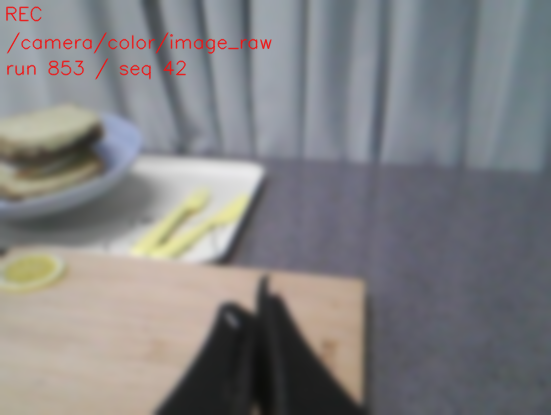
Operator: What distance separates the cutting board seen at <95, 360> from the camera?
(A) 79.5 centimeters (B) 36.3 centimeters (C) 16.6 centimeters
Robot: (B) 36.3 centimeters
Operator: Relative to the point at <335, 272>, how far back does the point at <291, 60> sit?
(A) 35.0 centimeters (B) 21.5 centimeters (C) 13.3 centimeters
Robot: (B) 21.5 centimeters
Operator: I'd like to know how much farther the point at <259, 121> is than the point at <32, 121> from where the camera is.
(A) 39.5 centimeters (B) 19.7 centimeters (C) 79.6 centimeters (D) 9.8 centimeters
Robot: (B) 19.7 centimeters
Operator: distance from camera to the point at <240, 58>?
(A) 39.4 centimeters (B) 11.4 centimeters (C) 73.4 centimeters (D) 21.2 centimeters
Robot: (C) 73.4 centimeters
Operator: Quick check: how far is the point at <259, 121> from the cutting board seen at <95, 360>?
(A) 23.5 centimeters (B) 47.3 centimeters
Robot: (B) 47.3 centimeters
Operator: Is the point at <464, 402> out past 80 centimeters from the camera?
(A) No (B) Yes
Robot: (A) No
